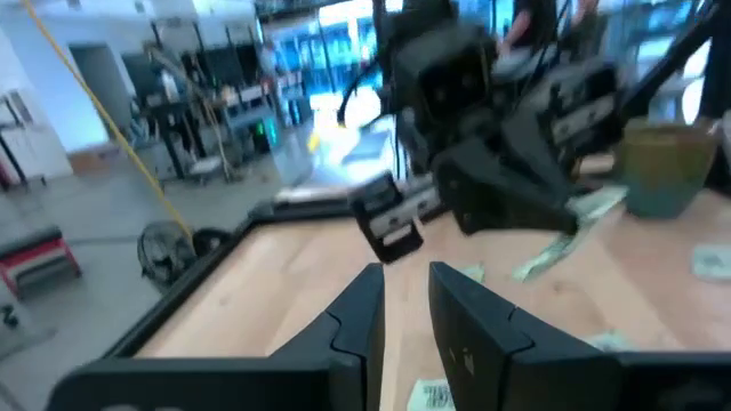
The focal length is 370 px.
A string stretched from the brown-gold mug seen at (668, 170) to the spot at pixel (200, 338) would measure 0.58 m.
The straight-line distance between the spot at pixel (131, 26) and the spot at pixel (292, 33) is 2.22 m.
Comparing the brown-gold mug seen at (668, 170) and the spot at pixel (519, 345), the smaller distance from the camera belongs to the spot at pixel (519, 345).
